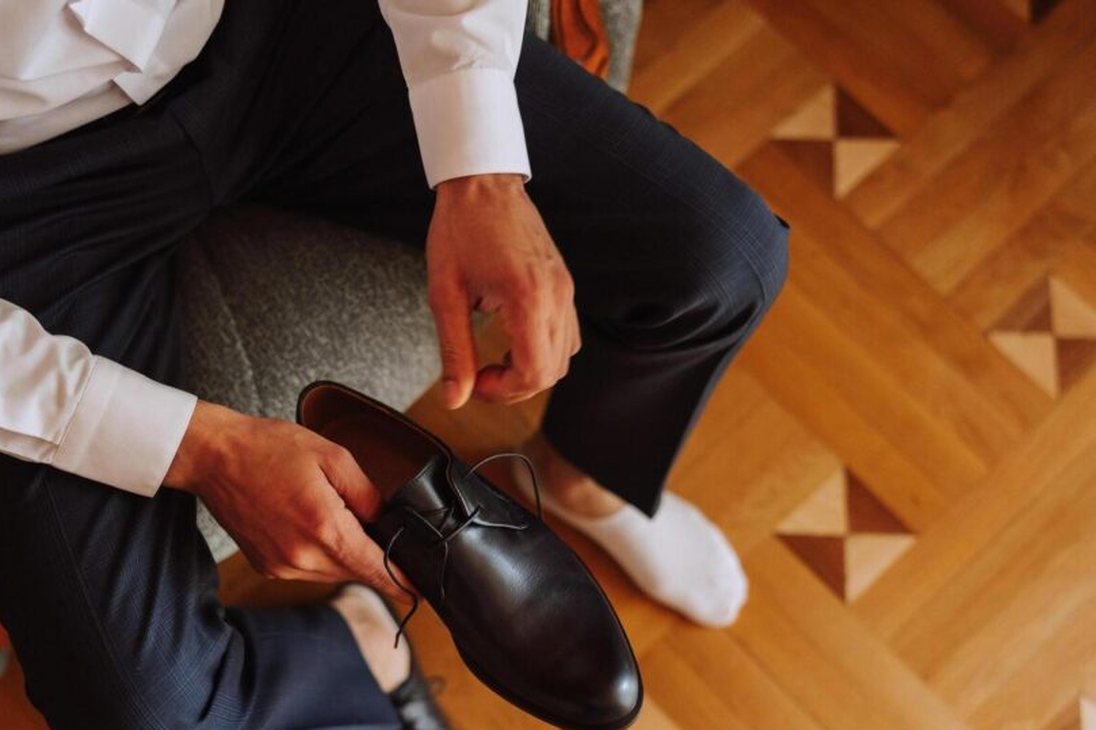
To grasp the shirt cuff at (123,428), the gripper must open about 7cm.
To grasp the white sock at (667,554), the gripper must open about 8cm.
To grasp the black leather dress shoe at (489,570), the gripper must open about 9cm.
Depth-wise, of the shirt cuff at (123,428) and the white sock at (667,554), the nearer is the shirt cuff.
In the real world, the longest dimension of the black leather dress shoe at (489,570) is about 29cm.
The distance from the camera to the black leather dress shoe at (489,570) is 114cm.
